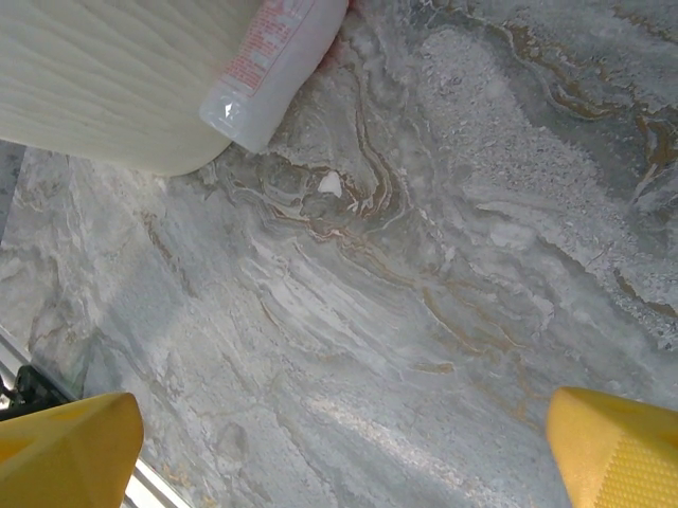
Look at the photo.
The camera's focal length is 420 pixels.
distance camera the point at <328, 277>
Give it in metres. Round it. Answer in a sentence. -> The point at <328, 277> appears at a camera distance of 0.30 m.
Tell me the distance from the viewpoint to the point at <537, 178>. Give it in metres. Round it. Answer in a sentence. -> The camera is separated from the point at <537, 178> by 0.24 m.
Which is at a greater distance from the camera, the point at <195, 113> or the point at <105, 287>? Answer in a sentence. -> Of the point at <195, 113> and the point at <105, 287>, the one farther from the camera is the point at <105, 287>.
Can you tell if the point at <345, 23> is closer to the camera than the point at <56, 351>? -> yes
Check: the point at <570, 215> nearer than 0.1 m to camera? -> no
